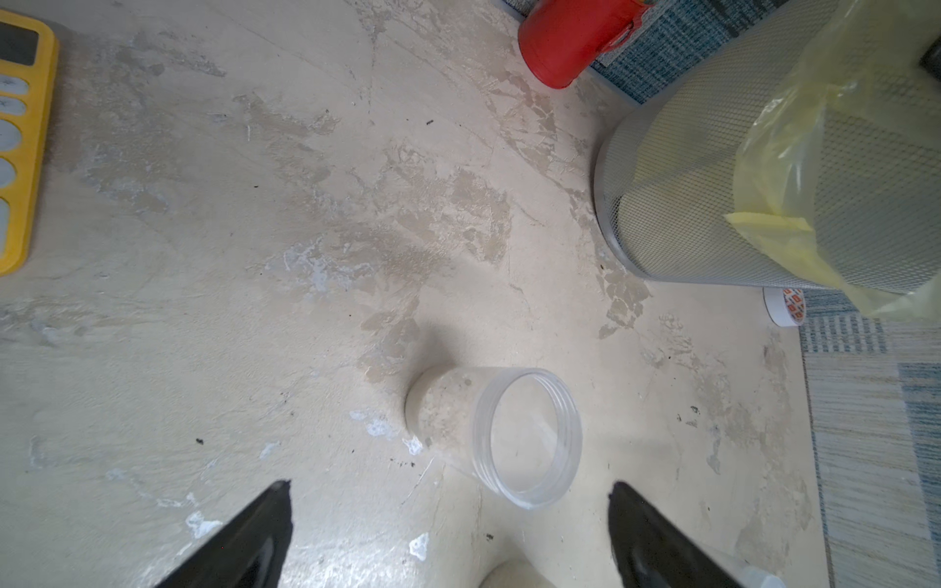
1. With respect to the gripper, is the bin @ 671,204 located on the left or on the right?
Should be right.
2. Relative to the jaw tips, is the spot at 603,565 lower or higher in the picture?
In the picture, the spot at 603,565 appears lower than the jaw tips.
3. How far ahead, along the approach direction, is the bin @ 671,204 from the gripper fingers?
10.4 inches in the pointing direction.
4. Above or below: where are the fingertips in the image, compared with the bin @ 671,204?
In the image, the fingertips are below the bin @ 671,204.
